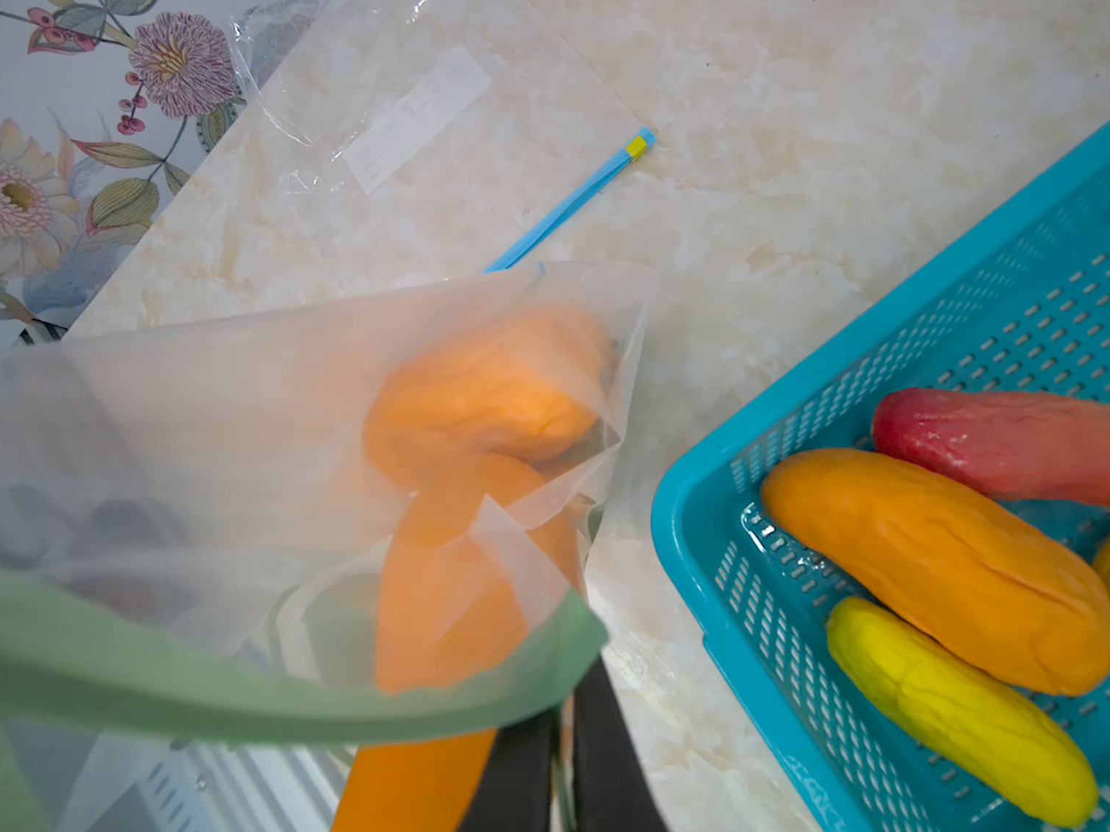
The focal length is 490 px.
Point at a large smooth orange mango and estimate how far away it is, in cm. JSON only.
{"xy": [968, 572], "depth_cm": 21.6}
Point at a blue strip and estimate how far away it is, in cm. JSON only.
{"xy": [622, 158], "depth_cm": 36.1}
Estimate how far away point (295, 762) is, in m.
0.350
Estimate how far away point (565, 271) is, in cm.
35.4
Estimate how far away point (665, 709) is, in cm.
30.1
